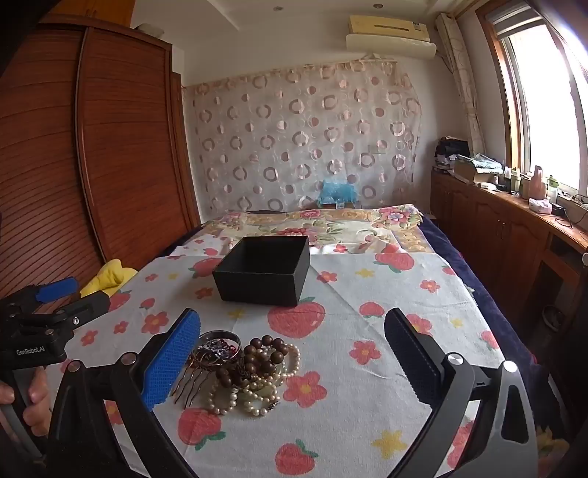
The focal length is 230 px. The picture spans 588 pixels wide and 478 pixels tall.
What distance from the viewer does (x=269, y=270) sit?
1.402ft

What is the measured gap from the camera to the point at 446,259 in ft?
2.79

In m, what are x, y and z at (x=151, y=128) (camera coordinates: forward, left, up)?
(0.975, 0.811, 0.682)

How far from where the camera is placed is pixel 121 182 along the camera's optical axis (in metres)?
0.82

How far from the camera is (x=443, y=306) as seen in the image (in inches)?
10.59

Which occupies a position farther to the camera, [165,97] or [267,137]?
[267,137]

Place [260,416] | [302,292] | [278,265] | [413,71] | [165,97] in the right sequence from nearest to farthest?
[260,416] → [302,292] → [278,265] → [165,97] → [413,71]

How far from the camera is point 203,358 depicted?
22.4 cm

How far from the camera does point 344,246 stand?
3.558ft

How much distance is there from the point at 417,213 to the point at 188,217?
4.932ft

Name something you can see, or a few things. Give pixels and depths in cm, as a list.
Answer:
- bedsheet (368,405): 17.2 cm

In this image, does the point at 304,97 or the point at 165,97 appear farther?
the point at 304,97

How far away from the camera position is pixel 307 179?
213.4cm

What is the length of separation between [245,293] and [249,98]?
7.105 feet

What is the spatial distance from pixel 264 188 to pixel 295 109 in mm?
849

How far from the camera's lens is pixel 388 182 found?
1.98 metres

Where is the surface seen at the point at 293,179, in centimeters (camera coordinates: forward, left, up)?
(214.4, -0.6, 66.4)

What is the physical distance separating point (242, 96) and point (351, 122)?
42.90 inches
